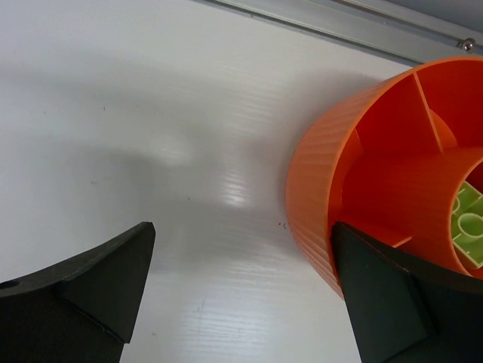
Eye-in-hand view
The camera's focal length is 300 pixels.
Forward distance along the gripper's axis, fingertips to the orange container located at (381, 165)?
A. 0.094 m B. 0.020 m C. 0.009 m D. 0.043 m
D.
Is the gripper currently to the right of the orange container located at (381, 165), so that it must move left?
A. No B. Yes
A.
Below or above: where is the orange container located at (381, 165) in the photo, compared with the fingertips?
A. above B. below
A.
